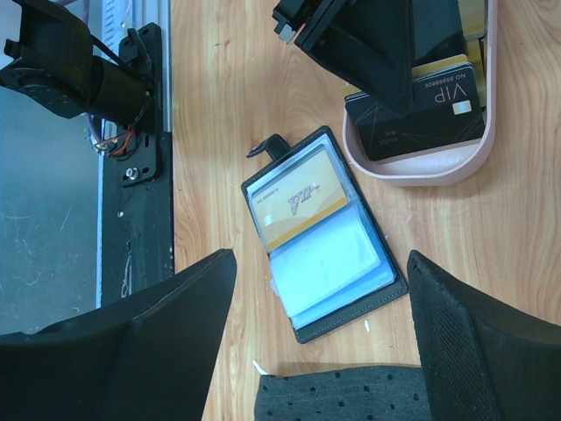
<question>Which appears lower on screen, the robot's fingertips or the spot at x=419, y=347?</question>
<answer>the spot at x=419, y=347</answer>
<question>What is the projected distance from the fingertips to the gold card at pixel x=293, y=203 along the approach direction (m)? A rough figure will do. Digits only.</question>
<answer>0.13</answer>
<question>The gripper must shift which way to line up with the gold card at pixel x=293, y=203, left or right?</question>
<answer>left</answer>
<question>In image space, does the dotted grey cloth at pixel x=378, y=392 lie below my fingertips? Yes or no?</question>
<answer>yes</answer>
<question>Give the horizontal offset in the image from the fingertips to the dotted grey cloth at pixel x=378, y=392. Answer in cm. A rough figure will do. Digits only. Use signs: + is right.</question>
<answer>4</answer>
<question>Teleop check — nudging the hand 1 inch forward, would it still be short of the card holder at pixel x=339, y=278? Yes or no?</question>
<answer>yes</answer>
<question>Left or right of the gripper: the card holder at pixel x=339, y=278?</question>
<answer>right</answer>
